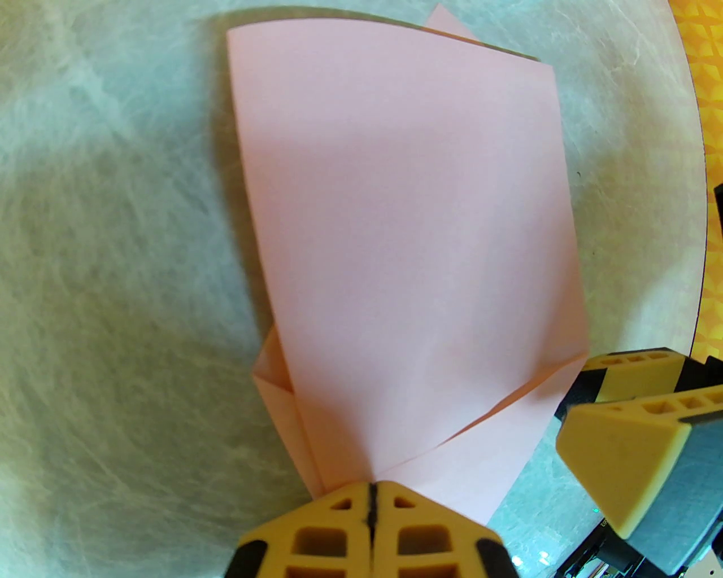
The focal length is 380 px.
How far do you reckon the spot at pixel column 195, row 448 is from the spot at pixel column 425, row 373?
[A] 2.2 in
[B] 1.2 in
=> [A] 2.2 in
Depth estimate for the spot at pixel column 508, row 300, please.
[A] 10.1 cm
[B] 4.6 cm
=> [A] 10.1 cm
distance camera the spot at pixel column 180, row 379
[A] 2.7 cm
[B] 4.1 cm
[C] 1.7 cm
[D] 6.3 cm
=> [D] 6.3 cm
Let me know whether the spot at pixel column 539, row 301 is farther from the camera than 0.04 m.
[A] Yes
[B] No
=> [A] Yes
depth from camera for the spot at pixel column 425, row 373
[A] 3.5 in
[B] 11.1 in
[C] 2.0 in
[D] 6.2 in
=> [A] 3.5 in
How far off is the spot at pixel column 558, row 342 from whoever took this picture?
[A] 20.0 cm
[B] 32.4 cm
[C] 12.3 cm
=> [C] 12.3 cm
